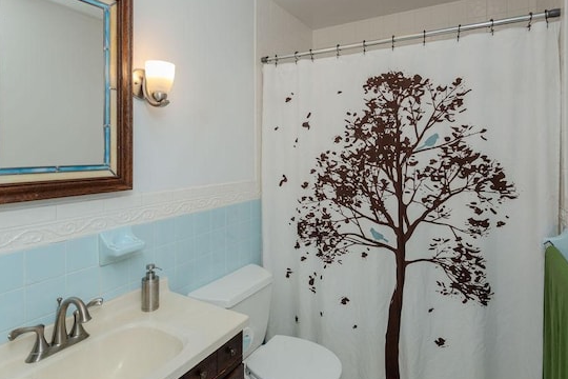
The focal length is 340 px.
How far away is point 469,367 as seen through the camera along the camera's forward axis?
5.32 ft

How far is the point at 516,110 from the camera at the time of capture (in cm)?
145

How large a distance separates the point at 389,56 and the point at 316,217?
971mm

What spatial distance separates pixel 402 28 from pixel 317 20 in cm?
63

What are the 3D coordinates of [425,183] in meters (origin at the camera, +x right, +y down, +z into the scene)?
(0.72, -0.03, 1.66)

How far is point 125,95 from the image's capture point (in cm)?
133

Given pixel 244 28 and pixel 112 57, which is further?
pixel 244 28

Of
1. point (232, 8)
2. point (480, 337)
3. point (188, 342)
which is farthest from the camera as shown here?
point (232, 8)

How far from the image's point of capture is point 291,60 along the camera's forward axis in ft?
6.96

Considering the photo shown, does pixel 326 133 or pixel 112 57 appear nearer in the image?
pixel 112 57

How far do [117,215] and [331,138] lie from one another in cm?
114

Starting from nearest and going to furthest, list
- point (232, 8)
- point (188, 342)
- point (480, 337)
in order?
point (188, 342) → point (480, 337) → point (232, 8)

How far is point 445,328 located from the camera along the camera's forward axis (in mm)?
1677

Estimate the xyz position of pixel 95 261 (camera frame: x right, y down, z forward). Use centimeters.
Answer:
(-71, 27, 131)

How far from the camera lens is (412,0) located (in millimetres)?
2131

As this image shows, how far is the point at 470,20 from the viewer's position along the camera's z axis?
213 centimetres

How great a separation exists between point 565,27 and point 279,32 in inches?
62.6

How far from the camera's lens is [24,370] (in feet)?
3.43

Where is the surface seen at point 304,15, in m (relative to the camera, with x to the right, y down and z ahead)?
(0.15, -1.26, 2.39)

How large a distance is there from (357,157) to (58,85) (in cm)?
134

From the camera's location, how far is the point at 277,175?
209 cm

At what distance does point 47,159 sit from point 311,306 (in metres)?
1.53

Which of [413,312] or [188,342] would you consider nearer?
[188,342]
